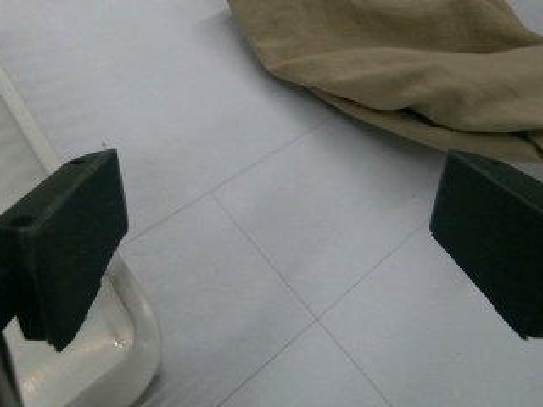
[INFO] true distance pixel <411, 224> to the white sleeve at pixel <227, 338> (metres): No white sleeve in view
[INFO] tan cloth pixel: <425, 70>
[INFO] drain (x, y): Not in this picture
